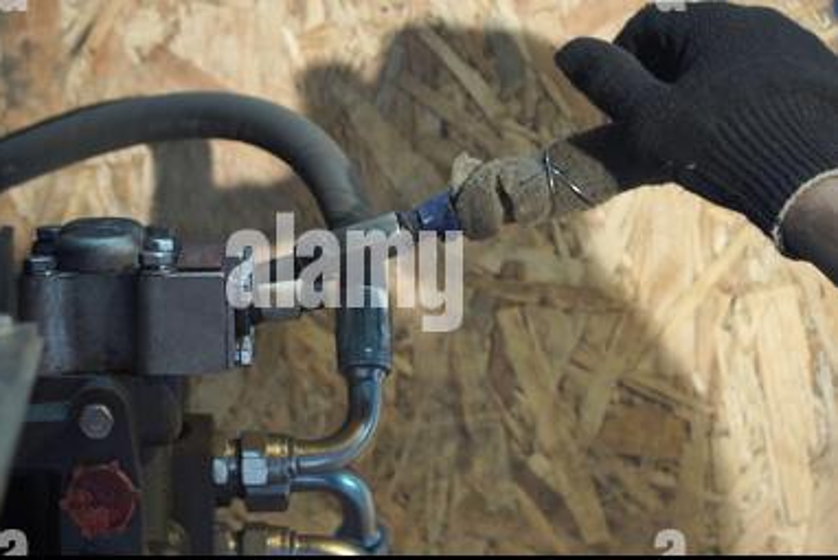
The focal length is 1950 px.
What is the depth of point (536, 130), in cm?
108.0
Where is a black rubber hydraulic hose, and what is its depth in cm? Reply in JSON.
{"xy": [132, 132], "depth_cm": 101.9}
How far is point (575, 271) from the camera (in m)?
1.10
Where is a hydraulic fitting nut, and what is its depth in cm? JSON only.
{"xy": [262, 475], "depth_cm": 92.4}
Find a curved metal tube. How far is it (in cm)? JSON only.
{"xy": [347, 431], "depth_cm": 93.8}
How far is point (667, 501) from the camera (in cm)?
112.2
